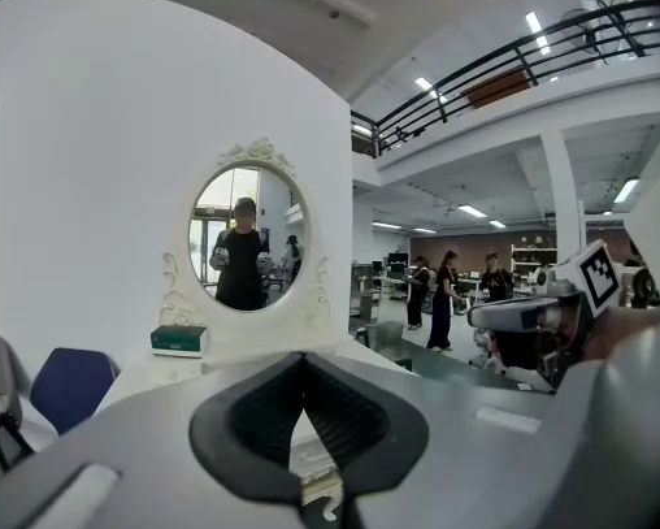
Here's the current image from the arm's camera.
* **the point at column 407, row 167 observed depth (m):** 2.56
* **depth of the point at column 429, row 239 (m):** 5.32
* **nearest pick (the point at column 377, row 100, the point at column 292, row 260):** point at column 292, row 260
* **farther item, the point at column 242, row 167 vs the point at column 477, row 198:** point at column 477, row 198
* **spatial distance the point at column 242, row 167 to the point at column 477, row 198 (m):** 4.78
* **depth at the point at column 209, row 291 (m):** 0.58
